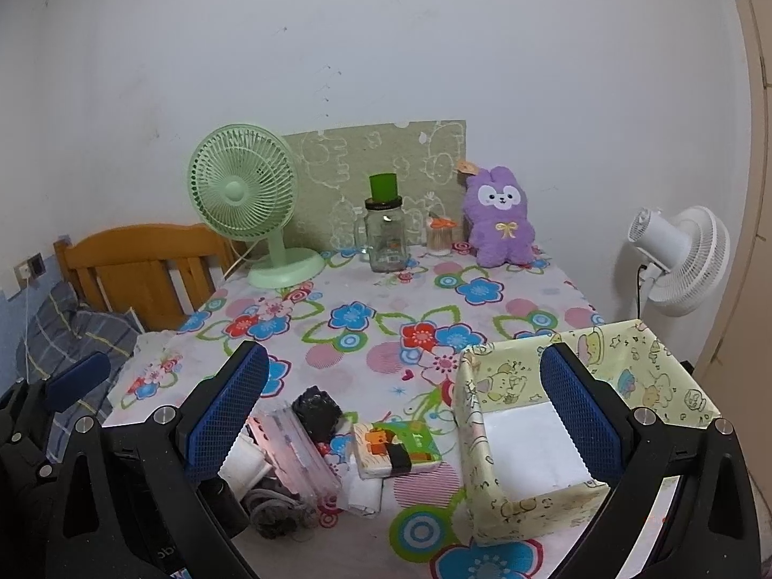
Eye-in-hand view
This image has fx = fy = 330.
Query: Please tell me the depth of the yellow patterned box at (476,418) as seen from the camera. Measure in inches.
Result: 8.0 inches.
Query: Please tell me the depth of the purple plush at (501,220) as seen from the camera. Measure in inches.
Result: 24.8 inches.
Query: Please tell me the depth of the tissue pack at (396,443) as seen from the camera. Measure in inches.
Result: 10.0 inches.
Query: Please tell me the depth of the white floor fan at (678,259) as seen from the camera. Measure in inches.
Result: 22.9 inches.
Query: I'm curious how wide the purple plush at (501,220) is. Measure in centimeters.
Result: 13.3 centimeters.
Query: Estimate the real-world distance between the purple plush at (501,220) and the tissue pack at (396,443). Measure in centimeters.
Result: 48.2 centimeters.
